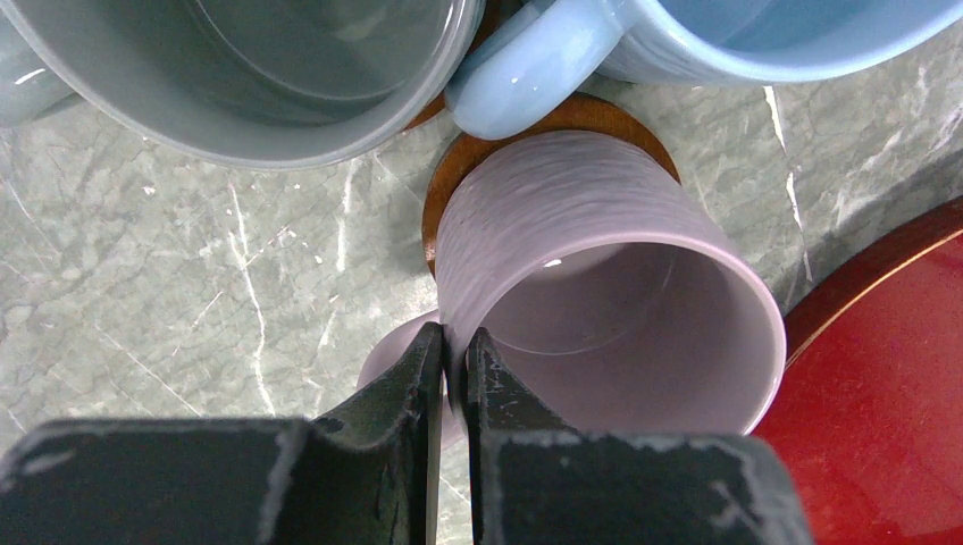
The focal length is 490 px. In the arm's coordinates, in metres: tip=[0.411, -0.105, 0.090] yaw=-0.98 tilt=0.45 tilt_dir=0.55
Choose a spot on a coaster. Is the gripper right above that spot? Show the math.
Coaster: at (583, 114)
Spot straight below the gripper: (464, 242)
Gap right in the picture: about 0.044 m
Gap up in the picture: about 0.057 m
Picture right, in the arm's axes = (cos(yaw), sin(yaw)) = (cos(-0.98), sin(-0.98)) = (0.557, -0.830)
Picture up, in the arm's axes = (-sin(yaw), cos(yaw)) = (0.830, 0.557)
Move = gap right * picture right + gap up * picture up = 0.044 * (0.557, -0.830) + 0.057 * (0.830, 0.557) = (0.072, -0.005) m
Goal = tip + move = (0.411, -0.105) + (0.072, -0.005) = (0.483, -0.110) m
Distance to move = sqrt(0.072^2 + (-0.005)^2) = 0.072 m
Lined up (within 0.02 m)? 0.072 >= 0.02, so no
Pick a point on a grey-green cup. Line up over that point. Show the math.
Grey-green cup: at (269, 84)
Spot straight below the gripper: (464, 242)
Gap right in the picture: about -0.067 m
Gap up in the picture: about 0.068 m
Picture right, in the arm's axes = (cos(yaw), sin(yaw)) = (cos(-0.98), sin(-0.98)) = (0.557, -0.830)
Picture up, in the arm's axes = (-sin(yaw), cos(yaw)) = (0.830, 0.557)
Move = gap right * picture right + gap up * picture up = -0.067 * (0.557, -0.830) + 0.068 * (0.830, 0.557) = (0.019, 0.093) m
Goal = tip + move = (0.411, -0.105) + (0.019, 0.093) = (0.430, -0.012) m
Distance to move = sqrt(0.019^2 + 0.093^2) = 0.095 m
Already lined up (within 0.02 m)? 0.095 >= 0.02, so no
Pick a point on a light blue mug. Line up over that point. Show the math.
Light blue mug: at (696, 42)
Spot straight below the gripper: (464, 242)
Gap right in the picture: about 0.045 m
Gap up in the picture: about 0.080 m
Picture right, in the arm's axes = (cos(yaw), sin(yaw)) = (cos(-0.98), sin(-0.98)) = (0.557, -0.830)
Picture up, in the arm's axes = (-sin(yaw), cos(yaw)) = (0.830, 0.557)
Move = gap right * picture right + gap up * picture up = 0.045 * (0.557, -0.830) + 0.080 * (0.830, 0.557) = (0.091, 0.007) m
Goal = tip + move = (0.411, -0.105) + (0.091, 0.007) = (0.502, -0.098) m
Distance to move = sqrt(0.091^2 + 0.007^2) = 0.091 m
Already lined up (within 0.02 m)? 0.091 >= 0.02, so no
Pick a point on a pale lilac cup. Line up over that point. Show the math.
Pale lilac cup: at (589, 266)
Spot straight below the gripper: (464, 242)
Gap right in the picture: about 0.052 m
Gap up in the picture: about -0.003 m
Picture right, in the arm's axes = (cos(yaw), sin(yaw)) = (cos(-0.98), sin(-0.98)) = (0.557, -0.830)
Picture up, in the arm's axes = (-sin(yaw), cos(yaw)) = (0.830, 0.557)
Move = gap right * picture right + gap up * picture up = 0.052 * (0.557, -0.830) + (-0.003) * (0.830, 0.557) = (0.026, -0.045) m
Goal = tip + move = (0.411, -0.105) + (0.026, -0.045) = (0.437, -0.150) m
Distance to move = sqrt(0.026^2 + (-0.045)^2) = 0.052 m
Already lined up (within 0.02 m)? 0.052 >= 0.02, so no
